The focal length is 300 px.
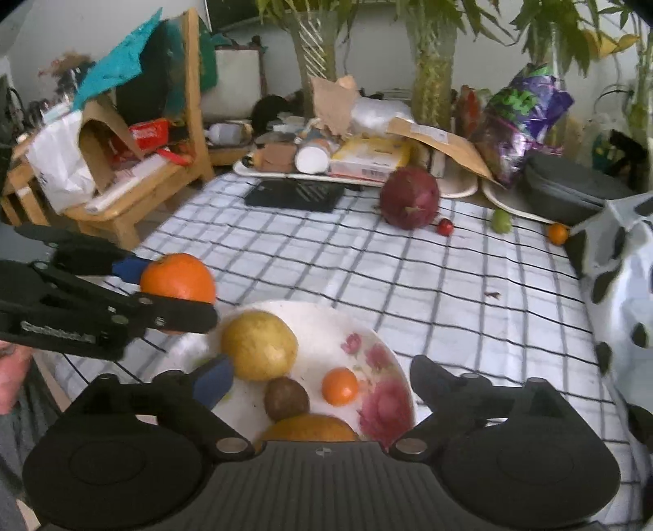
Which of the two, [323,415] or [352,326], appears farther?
[352,326]

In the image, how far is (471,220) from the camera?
0.36 metres

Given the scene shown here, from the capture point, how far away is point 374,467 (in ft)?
0.17

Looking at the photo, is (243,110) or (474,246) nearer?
(474,246)

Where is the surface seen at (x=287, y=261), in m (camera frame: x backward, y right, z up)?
(-0.343, -0.039, 0.027)

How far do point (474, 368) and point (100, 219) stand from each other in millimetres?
794

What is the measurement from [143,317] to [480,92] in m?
0.88

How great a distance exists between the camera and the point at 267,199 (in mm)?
434

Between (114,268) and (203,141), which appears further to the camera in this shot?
(203,141)

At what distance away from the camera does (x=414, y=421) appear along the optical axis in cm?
17.0

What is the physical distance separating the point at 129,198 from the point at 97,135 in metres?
0.25

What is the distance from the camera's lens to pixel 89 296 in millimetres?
104

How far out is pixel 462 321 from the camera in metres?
0.26

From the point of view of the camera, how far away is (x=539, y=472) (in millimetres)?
39

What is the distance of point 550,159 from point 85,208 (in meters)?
0.99

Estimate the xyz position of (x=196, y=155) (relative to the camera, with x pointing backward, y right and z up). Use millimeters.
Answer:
(-824, -387, 397)

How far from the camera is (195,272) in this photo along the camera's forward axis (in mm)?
168

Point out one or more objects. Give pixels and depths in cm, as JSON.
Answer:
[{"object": "green fruit", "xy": [501, 221], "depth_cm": 33.3}, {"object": "dark red fruit", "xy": [410, 198], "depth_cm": 31.9}, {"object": "small red fruit", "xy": [445, 227], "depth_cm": 33.9}, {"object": "partly hidden yellow-orange fruit", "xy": [310, 429], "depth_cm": 16.6}, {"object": "plate", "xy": [323, 327], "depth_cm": 24.6}, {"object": "small orange fruit", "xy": [558, 234], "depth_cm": 30.6}]
